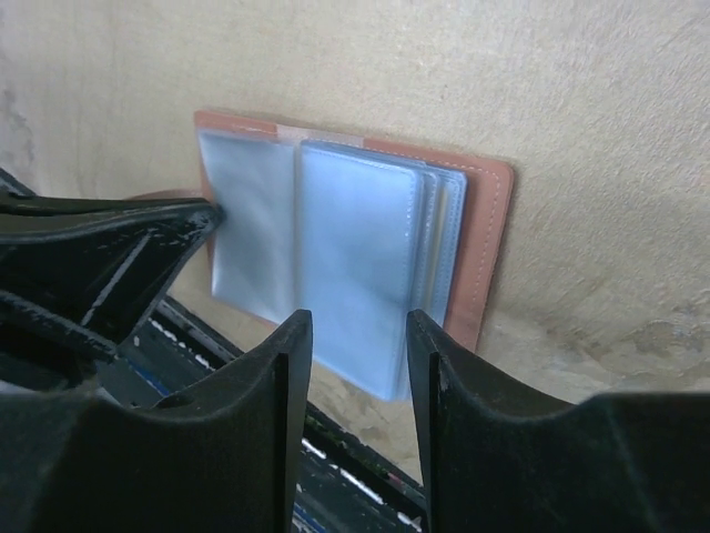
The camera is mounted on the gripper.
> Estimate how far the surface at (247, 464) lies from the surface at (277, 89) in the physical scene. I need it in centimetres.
Around 16.0 centimetres.
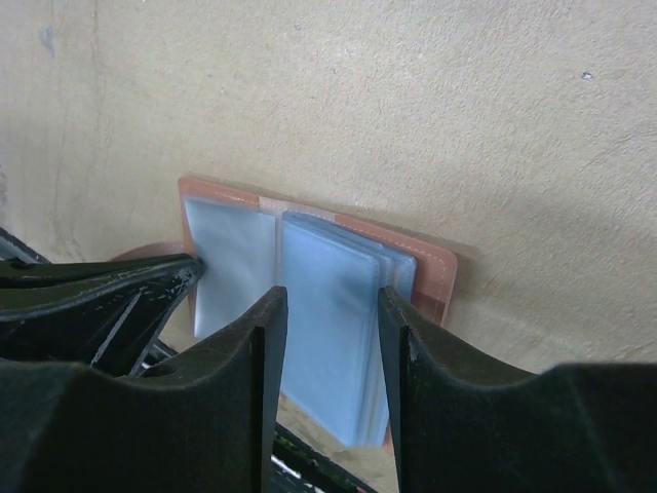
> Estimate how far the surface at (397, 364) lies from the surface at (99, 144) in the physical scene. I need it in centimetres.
Around 24.8 centimetres.
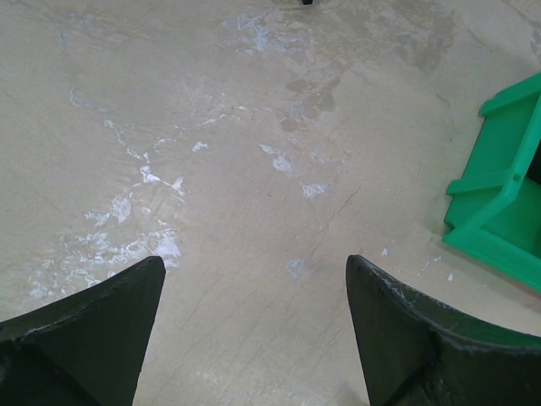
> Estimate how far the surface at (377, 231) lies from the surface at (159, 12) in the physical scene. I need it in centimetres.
Around 27.6 centimetres.
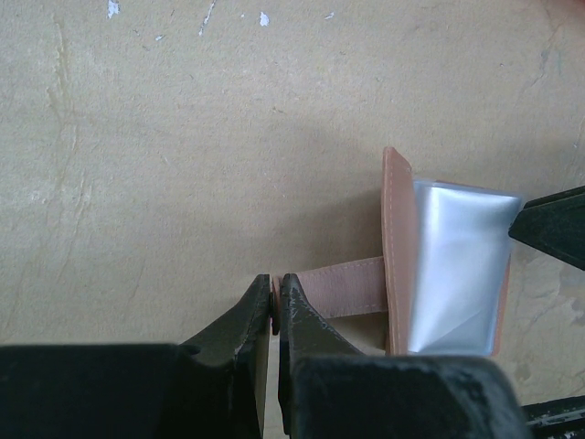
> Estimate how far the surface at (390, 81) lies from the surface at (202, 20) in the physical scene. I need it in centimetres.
Around 10.6 centimetres.
